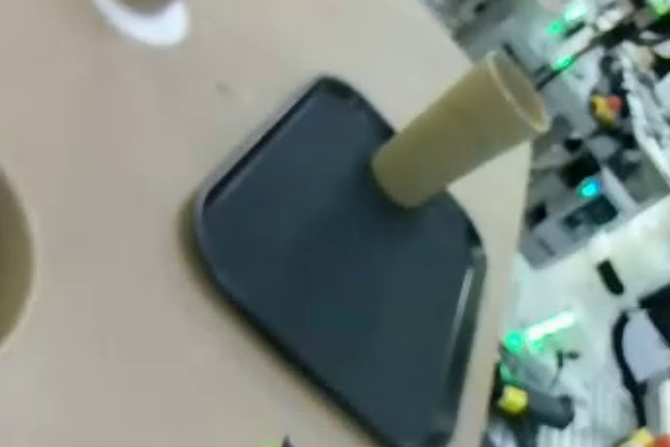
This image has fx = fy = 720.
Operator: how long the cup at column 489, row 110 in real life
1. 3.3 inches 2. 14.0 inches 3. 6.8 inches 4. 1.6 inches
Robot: 3.
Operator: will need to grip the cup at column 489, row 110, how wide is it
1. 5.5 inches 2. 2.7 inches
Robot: 2.
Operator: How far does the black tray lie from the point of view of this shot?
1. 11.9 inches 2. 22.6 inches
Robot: 2.
